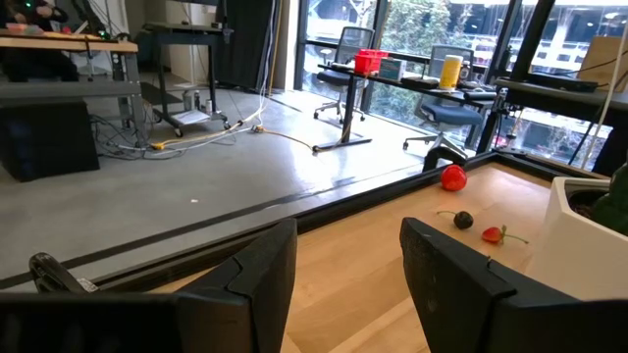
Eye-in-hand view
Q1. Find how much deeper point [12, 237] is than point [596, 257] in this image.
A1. about 1.20 m

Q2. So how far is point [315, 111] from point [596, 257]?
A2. about 3.33 m

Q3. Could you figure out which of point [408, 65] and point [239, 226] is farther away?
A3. point [408, 65]

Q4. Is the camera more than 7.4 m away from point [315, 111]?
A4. nope

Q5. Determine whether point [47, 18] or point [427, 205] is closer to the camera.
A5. point [427, 205]

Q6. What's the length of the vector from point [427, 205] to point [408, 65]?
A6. about 2.93 m

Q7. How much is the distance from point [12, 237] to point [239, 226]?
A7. about 0.98 m

